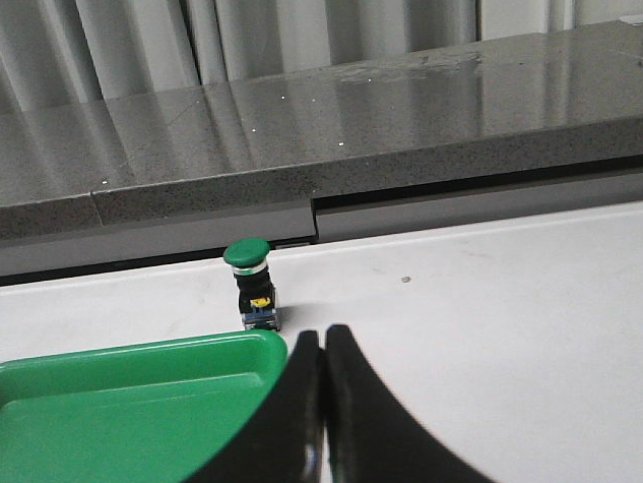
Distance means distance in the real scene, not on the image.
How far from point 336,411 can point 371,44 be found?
44.77 inches

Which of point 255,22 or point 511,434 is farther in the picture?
point 255,22

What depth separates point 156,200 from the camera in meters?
0.531

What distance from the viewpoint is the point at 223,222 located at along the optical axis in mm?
554

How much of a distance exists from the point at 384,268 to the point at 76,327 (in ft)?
1.001

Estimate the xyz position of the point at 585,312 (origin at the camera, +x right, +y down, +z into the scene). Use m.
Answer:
(0.208, 0.056, 0.400)

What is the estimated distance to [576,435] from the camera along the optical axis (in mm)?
306

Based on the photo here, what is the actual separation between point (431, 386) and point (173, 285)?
0.301 metres

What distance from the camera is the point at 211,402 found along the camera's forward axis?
1.229 feet

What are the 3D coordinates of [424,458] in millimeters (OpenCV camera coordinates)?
(13, 28, 66)

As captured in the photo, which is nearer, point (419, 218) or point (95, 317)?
point (95, 317)

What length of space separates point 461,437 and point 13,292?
0.509 metres

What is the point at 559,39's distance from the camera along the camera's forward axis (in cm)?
93.1

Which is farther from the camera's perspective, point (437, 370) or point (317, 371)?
point (437, 370)

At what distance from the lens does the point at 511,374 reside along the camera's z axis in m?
0.355

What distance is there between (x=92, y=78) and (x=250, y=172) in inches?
31.40

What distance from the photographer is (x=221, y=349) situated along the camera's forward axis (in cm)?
39.2

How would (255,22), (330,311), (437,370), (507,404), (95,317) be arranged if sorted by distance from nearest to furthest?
(507,404), (437,370), (330,311), (95,317), (255,22)

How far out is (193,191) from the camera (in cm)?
52.6

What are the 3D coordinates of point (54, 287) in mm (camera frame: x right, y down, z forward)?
(-301, 51, 568)

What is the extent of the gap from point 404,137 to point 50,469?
1.406ft

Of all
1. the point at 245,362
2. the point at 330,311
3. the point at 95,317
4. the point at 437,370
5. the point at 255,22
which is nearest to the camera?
the point at 437,370

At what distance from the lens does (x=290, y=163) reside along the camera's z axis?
522mm
